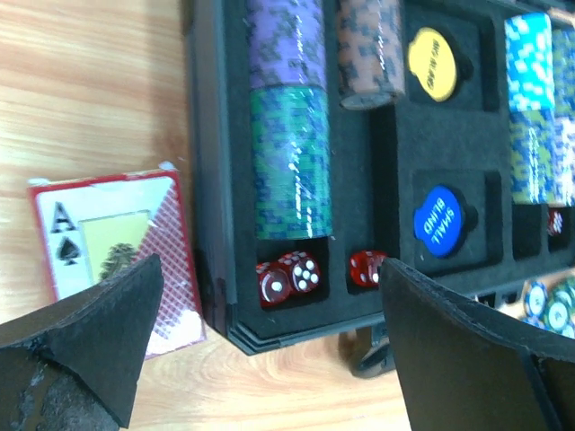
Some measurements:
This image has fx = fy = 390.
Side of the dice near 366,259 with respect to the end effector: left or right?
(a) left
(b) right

(b)

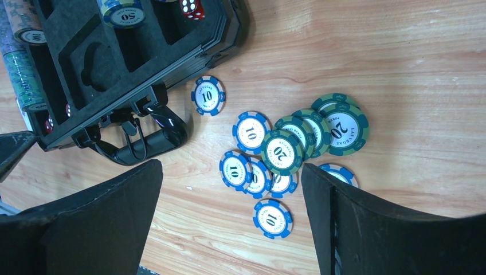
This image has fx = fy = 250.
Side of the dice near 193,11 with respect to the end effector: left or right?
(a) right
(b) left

(b)

